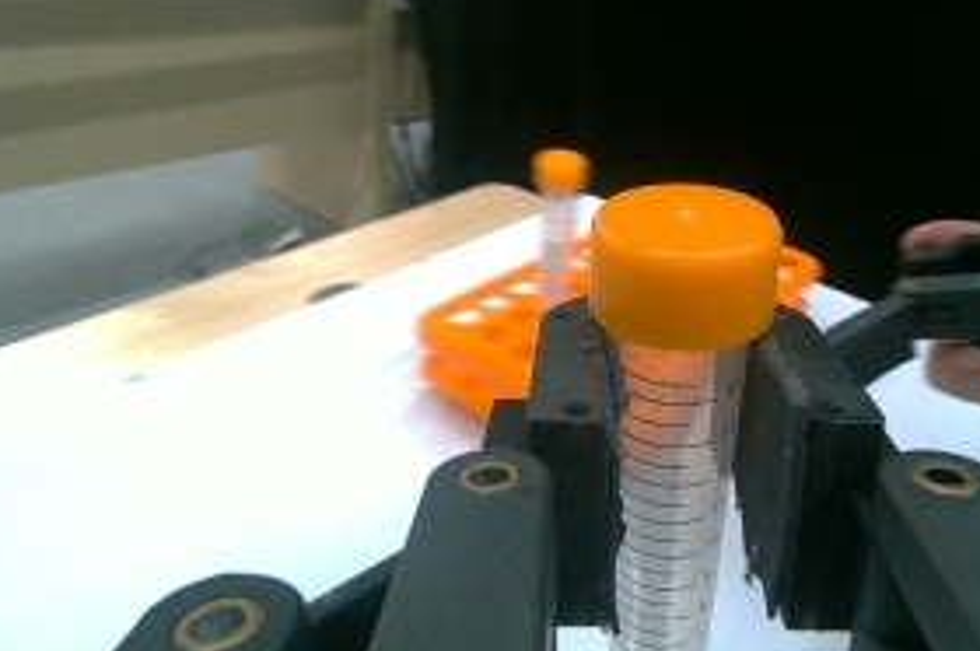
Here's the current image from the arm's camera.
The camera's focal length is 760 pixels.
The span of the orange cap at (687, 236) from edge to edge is 0.022 m.
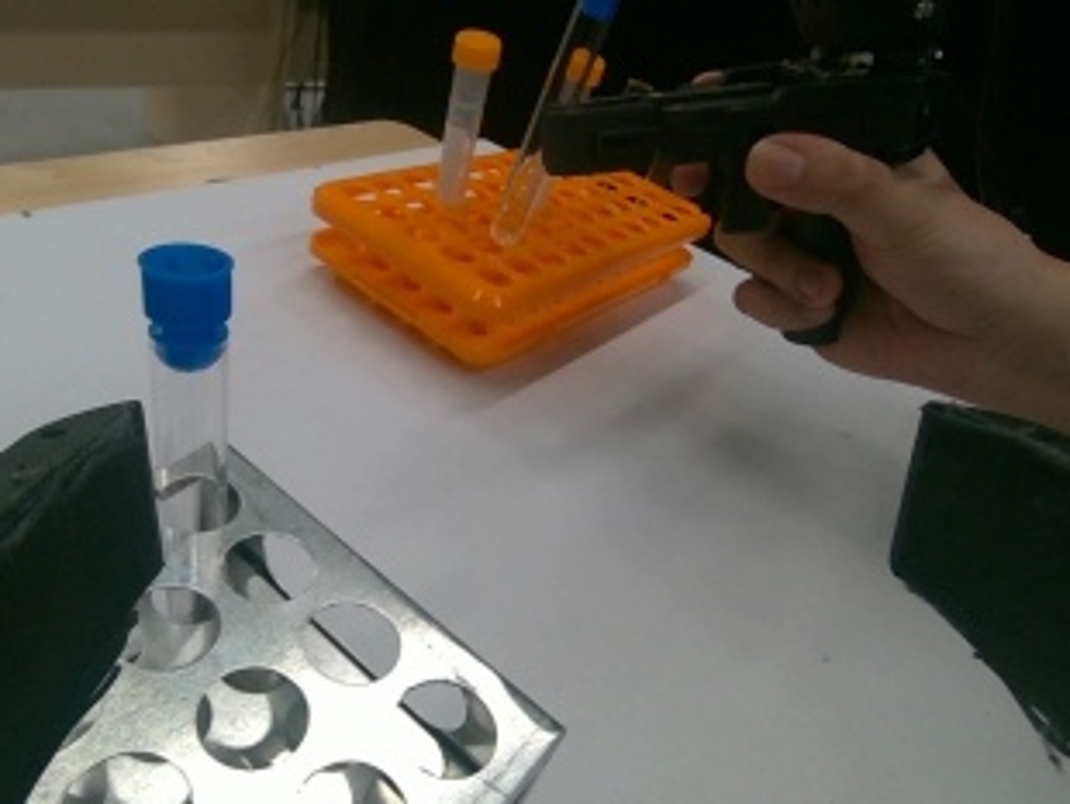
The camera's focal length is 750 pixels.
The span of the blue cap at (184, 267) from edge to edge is 0.014 m.
